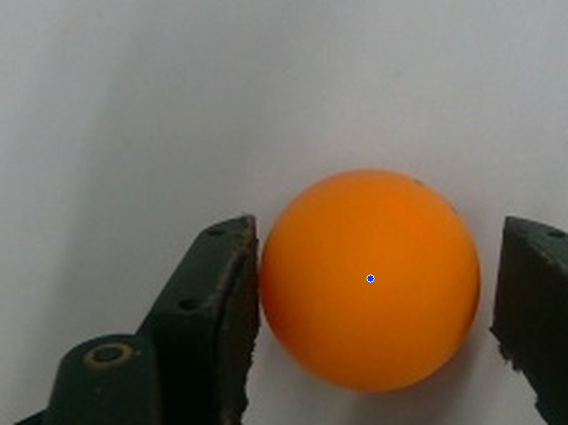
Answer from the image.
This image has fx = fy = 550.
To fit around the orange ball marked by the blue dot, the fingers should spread 36 mm.
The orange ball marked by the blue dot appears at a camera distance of 81 mm.
